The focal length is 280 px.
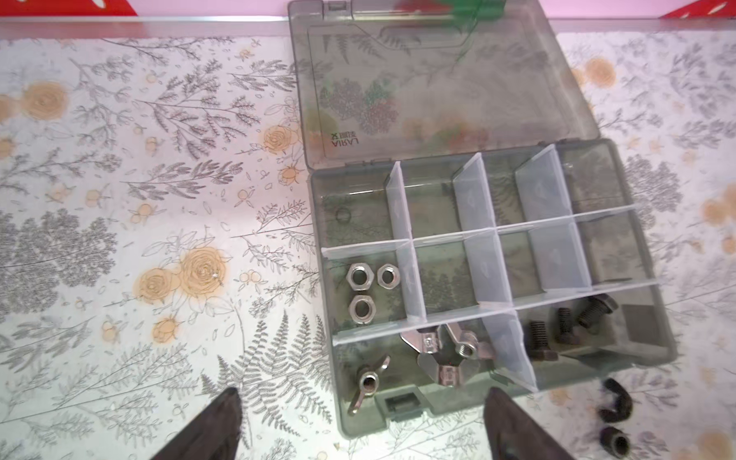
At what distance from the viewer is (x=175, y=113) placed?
0.935 ft

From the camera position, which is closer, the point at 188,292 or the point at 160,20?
the point at 188,292

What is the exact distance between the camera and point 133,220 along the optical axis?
0.258m

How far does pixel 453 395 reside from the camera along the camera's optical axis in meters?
0.228

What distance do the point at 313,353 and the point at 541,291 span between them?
0.236 metres

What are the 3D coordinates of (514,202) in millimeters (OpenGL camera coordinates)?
(159, 26, -303)

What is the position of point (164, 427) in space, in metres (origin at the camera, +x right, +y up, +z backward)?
(-0.173, -0.157, -0.225)

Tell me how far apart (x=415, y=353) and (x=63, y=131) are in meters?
0.394

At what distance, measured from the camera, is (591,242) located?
0.303m

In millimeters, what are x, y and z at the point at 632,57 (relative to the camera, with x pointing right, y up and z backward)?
(337, 205, -369)

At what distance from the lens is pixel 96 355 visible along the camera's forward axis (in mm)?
231

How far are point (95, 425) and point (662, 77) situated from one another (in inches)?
27.73

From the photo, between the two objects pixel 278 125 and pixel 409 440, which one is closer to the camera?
pixel 409 440

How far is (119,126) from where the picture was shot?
276mm

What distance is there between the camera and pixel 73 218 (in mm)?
253

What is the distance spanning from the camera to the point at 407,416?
20.4 cm

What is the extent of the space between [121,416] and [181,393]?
50 mm

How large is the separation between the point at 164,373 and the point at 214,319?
57 millimetres

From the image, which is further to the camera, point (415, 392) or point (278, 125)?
point (278, 125)

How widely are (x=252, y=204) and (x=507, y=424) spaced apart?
0.260 m

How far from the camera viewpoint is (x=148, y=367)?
0.767 ft
